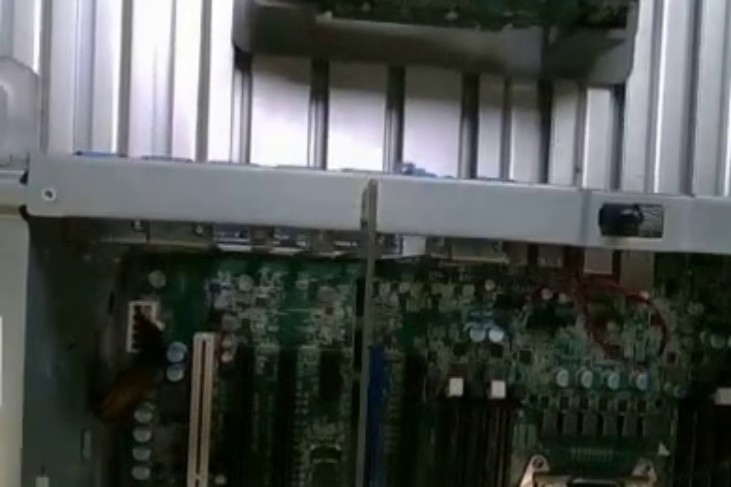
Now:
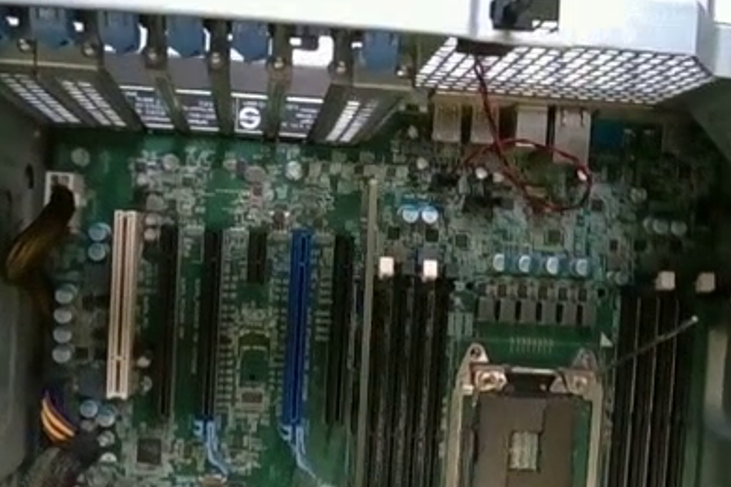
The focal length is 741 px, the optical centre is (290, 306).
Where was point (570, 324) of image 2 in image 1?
[630, 435]
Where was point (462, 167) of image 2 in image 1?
[526, 286]
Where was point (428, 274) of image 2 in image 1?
[495, 394]
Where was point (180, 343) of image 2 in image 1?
[254, 457]
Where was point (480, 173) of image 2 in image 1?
[546, 294]
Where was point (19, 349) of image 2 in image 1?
[103, 472]
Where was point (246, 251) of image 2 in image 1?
[318, 369]
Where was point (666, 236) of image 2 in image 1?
[722, 350]
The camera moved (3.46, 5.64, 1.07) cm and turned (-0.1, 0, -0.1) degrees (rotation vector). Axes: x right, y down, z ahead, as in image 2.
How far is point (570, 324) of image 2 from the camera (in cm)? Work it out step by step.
Same point in image 1: (630, 435)
Lens distortion: small
Corrected for the turn = (630, 435) rotated by (0.1, 0, 0.1) degrees = (630, 434)
Shift in y = 434 - 324 = 110 px
Pixels from centre = 434 - 306 = 128 px
Depth = (focal length · move down - pixels from centre · move ahead) / shift = (741 · 5.64 - 128 · 1.07) / 110 = (4179.24 - 136.96) / 110 = 4042.28 / 110 = 36.7 cm
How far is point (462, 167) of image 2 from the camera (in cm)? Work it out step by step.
Same point in image 1: (526, 286)
Lens distortion: small
Corrected for the turn = (526, 286) rotated by (0.1, 0, 0.1) degrees = (526, 285)
Shift in y = 285 - 167 = 118 px
Pixels from centre = 285 - 306 = -21 px
Depth = (focal length · move down - pixels from centre · move ahead) / shift = (741 · 5.64 - (-21) · 1.07) / 118 = (4179.24 - (-22.47)) / 118 = 4201.71 / 118 = 35.6 cm
